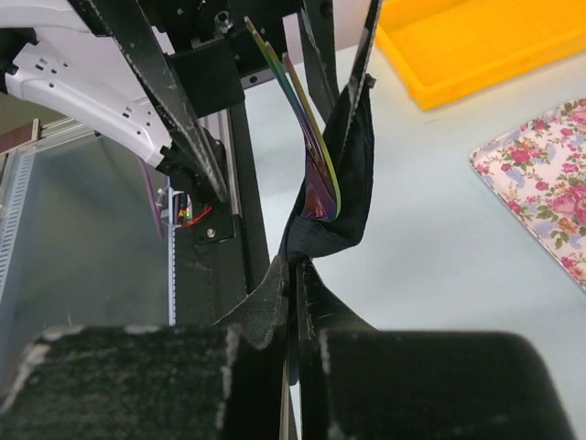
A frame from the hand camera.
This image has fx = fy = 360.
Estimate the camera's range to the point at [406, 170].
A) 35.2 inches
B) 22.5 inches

B

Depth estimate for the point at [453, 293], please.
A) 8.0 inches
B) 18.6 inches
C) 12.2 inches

B

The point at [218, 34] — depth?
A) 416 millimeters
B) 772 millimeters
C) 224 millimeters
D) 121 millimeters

C

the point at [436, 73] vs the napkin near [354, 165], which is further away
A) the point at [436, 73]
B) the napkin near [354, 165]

A

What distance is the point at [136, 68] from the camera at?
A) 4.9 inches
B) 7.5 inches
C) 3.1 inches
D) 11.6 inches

B

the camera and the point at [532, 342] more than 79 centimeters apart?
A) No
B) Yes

A

